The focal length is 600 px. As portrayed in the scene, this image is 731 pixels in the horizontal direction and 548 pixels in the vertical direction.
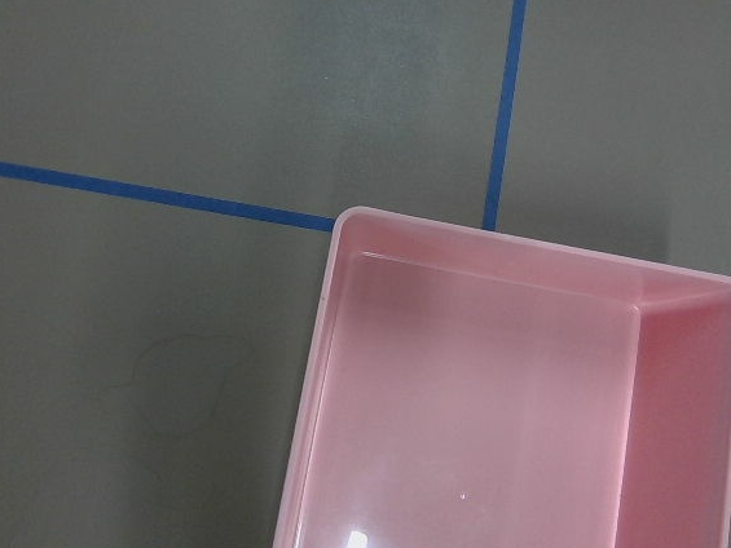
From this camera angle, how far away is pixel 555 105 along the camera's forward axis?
45.4 cm

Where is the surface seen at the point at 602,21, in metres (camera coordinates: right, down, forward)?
(0.187, -0.200, 0.463)

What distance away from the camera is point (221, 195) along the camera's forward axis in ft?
1.418

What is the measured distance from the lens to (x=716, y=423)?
0.347m

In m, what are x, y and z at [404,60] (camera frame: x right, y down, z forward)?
(0.029, -0.162, 0.450)

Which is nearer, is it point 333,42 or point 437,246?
point 437,246

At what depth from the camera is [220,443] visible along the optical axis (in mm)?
415

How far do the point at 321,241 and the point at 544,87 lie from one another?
0.684 feet

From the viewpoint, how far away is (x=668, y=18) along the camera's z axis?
467 millimetres

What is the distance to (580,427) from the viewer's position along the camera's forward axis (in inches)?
16.84

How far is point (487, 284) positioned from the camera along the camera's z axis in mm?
435

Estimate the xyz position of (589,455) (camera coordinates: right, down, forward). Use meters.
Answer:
(0.160, 0.130, 0.426)

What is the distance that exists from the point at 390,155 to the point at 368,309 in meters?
0.115

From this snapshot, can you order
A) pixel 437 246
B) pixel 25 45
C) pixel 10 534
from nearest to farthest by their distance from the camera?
pixel 437 246 → pixel 10 534 → pixel 25 45

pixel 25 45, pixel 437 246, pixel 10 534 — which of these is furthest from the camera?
pixel 25 45

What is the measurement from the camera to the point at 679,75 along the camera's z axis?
46.3 centimetres

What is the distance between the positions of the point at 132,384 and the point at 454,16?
36.0 centimetres

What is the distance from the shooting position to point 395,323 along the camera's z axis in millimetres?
428

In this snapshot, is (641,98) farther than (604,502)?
Yes

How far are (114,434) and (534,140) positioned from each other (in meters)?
0.368

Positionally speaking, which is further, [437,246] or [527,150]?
[527,150]

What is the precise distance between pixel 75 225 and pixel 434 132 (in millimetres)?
265

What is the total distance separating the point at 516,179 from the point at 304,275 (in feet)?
0.571
